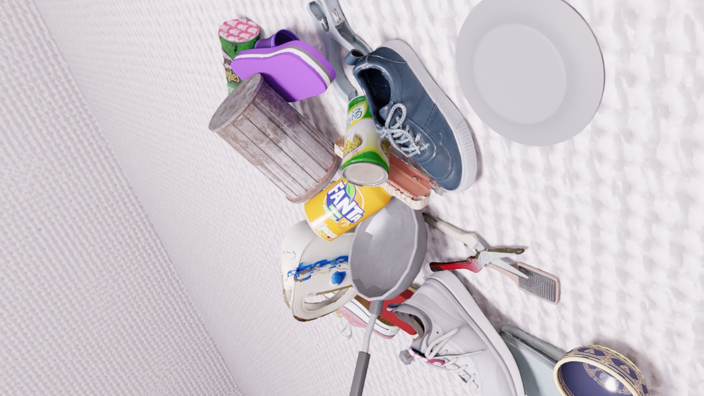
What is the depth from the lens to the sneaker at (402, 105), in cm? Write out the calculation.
Edge pixels: (353, 49), (461, 191)
Physical size across the line of sight ≈ 23.6 cm
Size in the image = √((461 − 353)² + (191 − 49)²) = 178 px
Focal length ≈ 500 px
Distance = focal length × physical size / size in the image = 500 × 23.6 / 178 = 66.3 cm
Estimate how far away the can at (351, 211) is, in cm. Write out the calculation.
Edge pixels: (314, 232), (382, 186)
Physical size across the line of sight ≈ 13.5 cm
Size in the image = √((382 − 314)² + (232 − 186)²) = 82 px
Distance = focal length × physical size / size in the image = 500 × 13.5 / 82 = 82.3 cm
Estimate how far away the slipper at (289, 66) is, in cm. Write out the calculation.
Edge pixels: (255, 44), (324, 92)
Physical size across the line of sight ≈ 13.5 cm
Size in the image = √((324 − 255)² + (92 − 44)²) = 84 px
Distance = focal length × physical size / size in the image = 500 × 13.5 / 84 = 80.4 cm
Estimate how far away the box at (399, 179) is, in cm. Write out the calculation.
Edge pixels: (338, 136), (429, 202)
Physical size across the line of sight ≈ 17.0 cm
Size in the image = √((429 − 338)² + (202 − 136)²) = 112 px
Distance = focal length × physical size / size in the image = 500 × 17.0 / 112 = 75.9 cm
